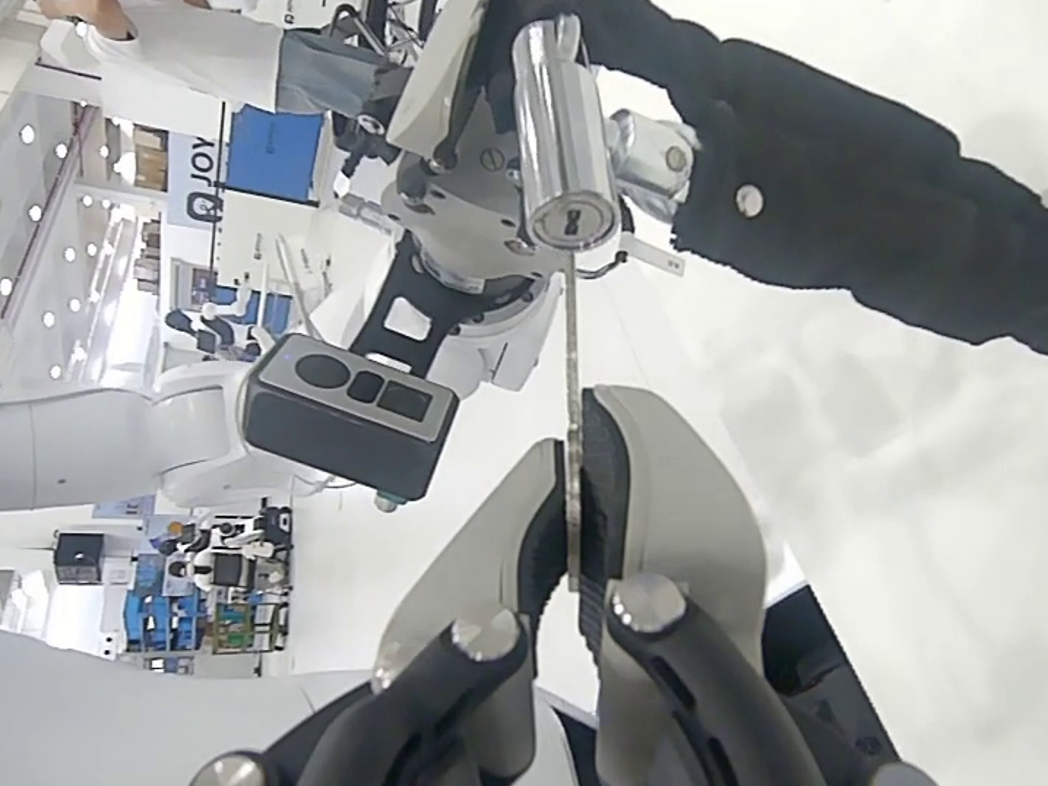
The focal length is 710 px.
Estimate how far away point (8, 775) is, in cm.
33.1
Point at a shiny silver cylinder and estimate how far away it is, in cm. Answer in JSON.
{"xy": [570, 203], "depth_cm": 13.4}
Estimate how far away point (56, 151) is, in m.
5.305
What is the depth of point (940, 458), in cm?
32.1
